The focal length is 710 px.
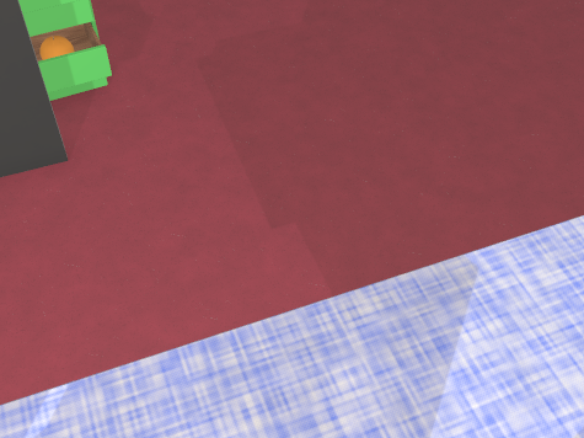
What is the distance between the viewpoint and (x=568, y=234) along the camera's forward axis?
64.2 centimetres

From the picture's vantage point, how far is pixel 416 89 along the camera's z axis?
78.11 inches

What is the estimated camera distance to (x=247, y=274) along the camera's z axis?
155.7 cm

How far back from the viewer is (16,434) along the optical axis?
51.1cm

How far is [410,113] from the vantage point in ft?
6.29
